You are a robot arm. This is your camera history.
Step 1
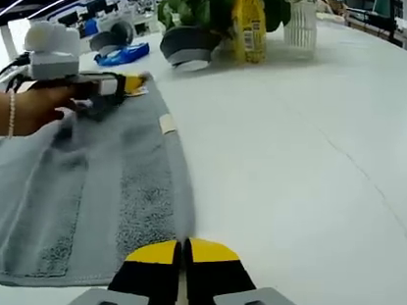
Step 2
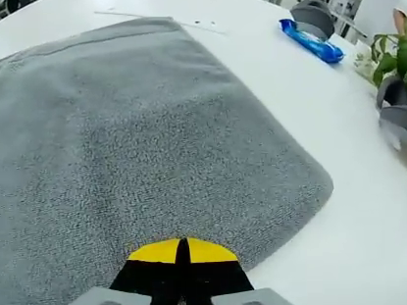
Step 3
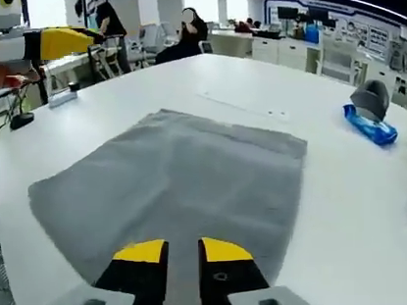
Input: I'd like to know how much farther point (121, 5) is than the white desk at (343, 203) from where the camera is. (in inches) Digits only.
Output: 138.5
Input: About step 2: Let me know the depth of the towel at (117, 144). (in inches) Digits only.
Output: 5.7
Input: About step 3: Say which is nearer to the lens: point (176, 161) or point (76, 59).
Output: point (176, 161)
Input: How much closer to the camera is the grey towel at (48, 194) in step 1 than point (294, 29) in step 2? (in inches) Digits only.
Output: 9.3
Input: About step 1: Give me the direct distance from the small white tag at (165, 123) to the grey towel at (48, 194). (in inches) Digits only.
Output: 6.0
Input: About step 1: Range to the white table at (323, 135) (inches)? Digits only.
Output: 7.6
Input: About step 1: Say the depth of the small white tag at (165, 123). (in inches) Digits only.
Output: 9.2
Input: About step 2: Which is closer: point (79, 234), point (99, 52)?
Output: point (79, 234)
